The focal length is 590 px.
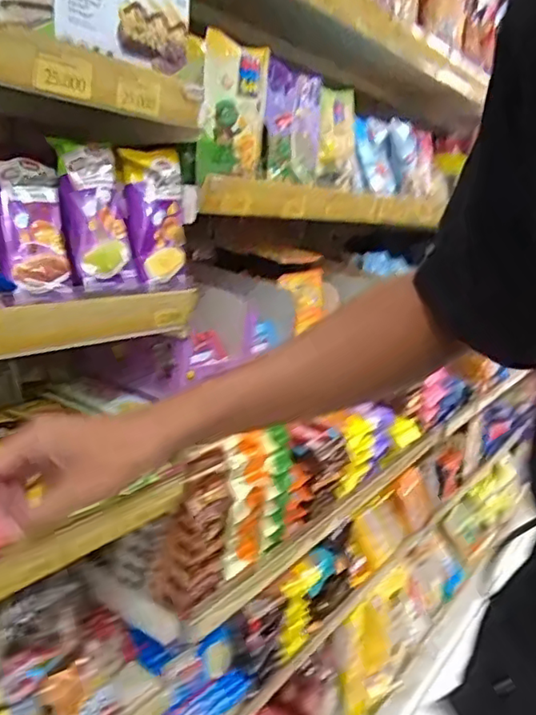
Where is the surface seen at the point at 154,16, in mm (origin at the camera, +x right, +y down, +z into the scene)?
(-100, -303, 498)

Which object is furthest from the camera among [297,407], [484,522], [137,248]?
[484,522]

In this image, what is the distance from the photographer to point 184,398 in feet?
1.409

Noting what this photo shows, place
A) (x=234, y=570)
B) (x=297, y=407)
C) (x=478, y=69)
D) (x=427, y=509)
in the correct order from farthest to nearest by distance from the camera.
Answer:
(x=427, y=509) > (x=478, y=69) > (x=234, y=570) > (x=297, y=407)

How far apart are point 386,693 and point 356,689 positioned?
0.111m

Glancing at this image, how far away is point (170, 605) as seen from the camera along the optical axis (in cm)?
72.5

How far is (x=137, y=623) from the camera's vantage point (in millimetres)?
755

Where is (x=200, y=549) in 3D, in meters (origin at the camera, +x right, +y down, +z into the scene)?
(-0.080, 0.221, 0.704)

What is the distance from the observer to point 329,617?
44.41 inches

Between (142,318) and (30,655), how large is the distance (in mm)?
380

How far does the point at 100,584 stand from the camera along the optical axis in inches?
31.02

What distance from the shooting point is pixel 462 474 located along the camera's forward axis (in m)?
1.619

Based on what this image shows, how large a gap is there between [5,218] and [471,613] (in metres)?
1.735

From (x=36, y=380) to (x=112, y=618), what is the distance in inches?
12.44

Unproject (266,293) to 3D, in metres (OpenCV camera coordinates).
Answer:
(-0.003, -0.087, 0.798)

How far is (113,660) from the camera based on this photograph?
0.735 m

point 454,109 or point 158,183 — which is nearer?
point 158,183

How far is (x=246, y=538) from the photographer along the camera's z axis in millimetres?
776

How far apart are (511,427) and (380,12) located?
1.530 m

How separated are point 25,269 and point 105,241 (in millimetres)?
74

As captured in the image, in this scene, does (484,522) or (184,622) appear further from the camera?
(484,522)

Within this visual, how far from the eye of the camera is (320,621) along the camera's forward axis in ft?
3.590

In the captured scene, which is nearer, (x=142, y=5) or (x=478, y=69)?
(x=142, y=5)
